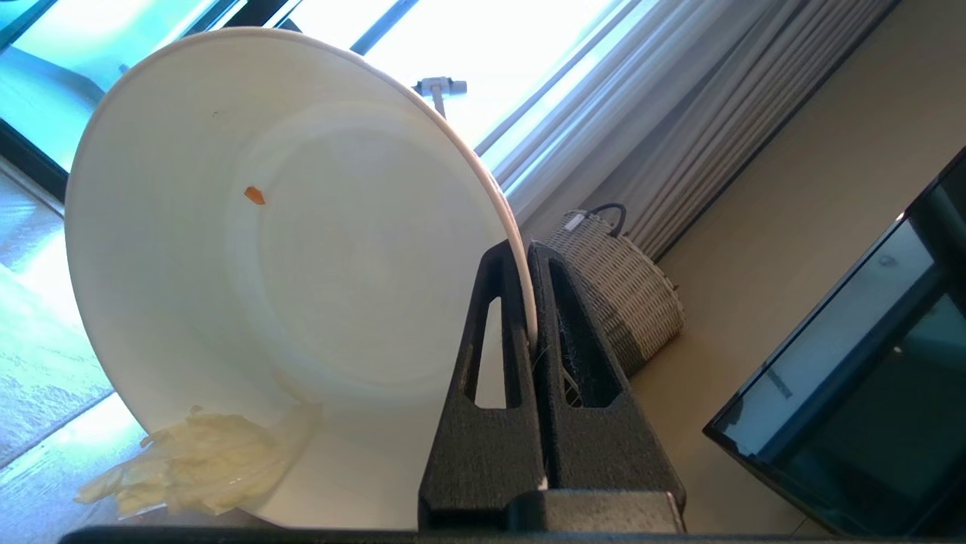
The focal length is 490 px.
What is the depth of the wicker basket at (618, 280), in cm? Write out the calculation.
Physical size ~ 43.5 cm
Endpoints: (575, 210), (660, 347)
Size in pixels = sqrt((660 - 575)**2 + (347 - 210)**2) = 161 px
Depth = focal length * physical size / size in pixels = 490 * 43.5 / 161 = 132.4 cm
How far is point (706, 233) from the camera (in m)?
1.600
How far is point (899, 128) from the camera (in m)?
1.297
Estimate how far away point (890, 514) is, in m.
0.615
